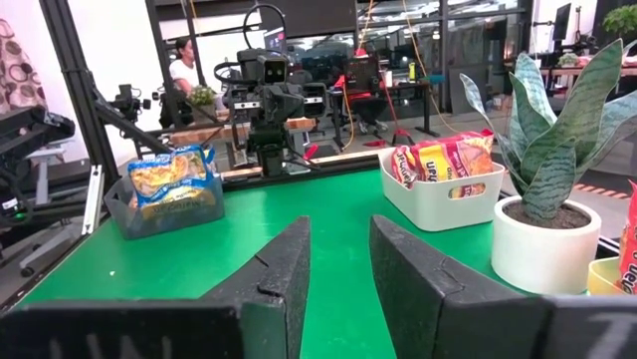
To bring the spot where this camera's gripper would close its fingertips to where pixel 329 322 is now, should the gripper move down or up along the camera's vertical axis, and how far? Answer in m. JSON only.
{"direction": "down", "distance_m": 0.125}

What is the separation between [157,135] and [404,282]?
1.951 metres

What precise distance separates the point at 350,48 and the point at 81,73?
173.13 inches

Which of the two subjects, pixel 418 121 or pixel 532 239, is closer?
pixel 532 239

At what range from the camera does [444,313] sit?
6.3cm

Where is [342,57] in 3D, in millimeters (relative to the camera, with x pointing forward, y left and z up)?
(4616, -362, 1721)

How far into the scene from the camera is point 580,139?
0.279 meters

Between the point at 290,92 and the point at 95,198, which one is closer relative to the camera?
the point at 290,92

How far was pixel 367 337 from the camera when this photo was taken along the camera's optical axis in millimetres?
305

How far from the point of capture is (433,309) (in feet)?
0.218

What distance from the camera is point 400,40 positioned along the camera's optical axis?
4.709 meters

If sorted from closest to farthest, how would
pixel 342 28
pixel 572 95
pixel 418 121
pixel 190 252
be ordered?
pixel 572 95 < pixel 190 252 < pixel 342 28 < pixel 418 121

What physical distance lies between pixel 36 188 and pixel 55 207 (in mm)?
1654

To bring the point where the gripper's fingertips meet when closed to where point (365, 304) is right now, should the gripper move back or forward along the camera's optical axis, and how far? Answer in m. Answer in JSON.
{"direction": "forward", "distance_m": 0.237}

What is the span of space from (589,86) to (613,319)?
282 mm

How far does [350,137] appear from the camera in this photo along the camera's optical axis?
195.97 inches

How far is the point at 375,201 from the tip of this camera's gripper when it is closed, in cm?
50.1

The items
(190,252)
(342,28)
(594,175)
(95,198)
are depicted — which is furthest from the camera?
(342,28)

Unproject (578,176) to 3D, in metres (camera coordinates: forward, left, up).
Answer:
(0.298, -0.241, 0.003)

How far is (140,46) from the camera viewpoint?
289.5 cm

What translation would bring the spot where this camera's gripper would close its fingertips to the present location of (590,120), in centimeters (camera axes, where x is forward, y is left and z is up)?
(15.9, -21.6, 6.7)

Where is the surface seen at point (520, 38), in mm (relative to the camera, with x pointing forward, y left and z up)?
(4982, -3117, 2165)

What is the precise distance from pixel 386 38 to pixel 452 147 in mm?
4747

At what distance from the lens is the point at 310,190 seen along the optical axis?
698mm

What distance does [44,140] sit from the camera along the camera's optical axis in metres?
0.746

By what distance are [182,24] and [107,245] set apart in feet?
16.556
